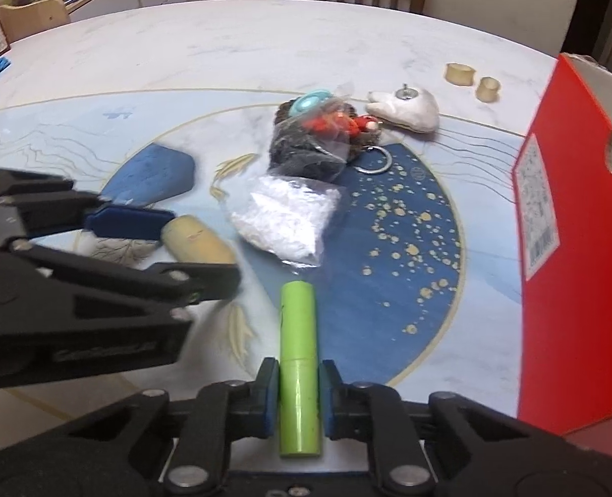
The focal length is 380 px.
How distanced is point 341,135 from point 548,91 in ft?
0.469

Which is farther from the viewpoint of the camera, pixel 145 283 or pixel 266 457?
pixel 266 457

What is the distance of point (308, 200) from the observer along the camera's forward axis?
21.2 cm

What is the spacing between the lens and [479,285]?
200 millimetres

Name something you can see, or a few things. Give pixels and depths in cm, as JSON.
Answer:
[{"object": "green tube", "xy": [299, 370], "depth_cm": 13.9}]

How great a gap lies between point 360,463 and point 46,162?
0.335m

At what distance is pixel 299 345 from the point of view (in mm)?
146

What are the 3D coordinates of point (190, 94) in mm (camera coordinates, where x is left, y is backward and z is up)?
(107, -320, 146)

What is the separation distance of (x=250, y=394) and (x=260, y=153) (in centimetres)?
19.7

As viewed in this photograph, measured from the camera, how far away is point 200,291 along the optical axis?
0.153 meters

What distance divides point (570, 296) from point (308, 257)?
0.435 feet

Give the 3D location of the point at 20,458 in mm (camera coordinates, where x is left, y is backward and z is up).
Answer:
(53, -46, -37)

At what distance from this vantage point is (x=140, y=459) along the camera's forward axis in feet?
0.201

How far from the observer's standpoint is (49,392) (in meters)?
0.157

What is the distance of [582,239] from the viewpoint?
0.138 m

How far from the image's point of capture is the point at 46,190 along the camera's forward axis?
0.513ft

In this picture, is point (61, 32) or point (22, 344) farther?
point (61, 32)

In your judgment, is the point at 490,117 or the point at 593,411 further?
the point at 490,117
